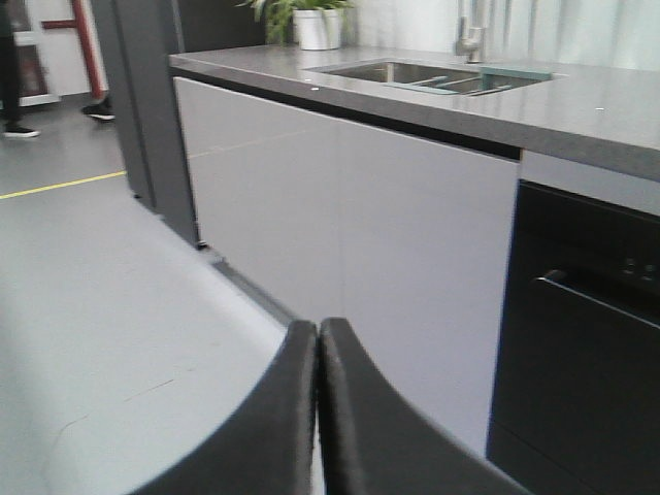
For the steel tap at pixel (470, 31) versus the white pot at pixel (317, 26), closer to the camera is the steel tap.
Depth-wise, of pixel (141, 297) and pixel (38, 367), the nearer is pixel (38, 367).
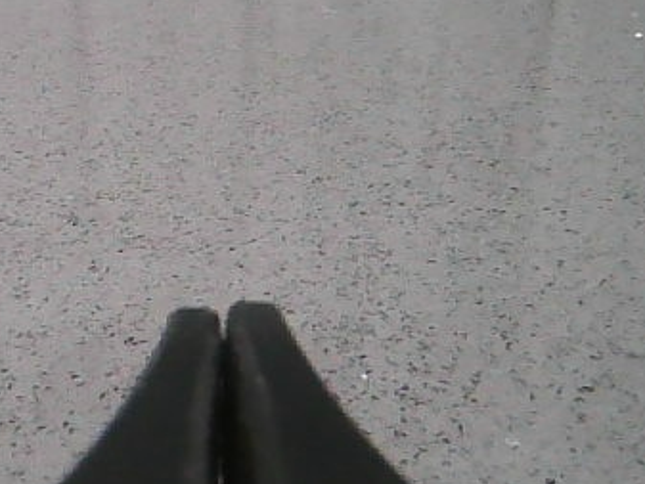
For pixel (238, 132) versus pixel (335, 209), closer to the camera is pixel (335, 209).
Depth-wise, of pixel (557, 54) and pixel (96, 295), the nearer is pixel (96, 295).
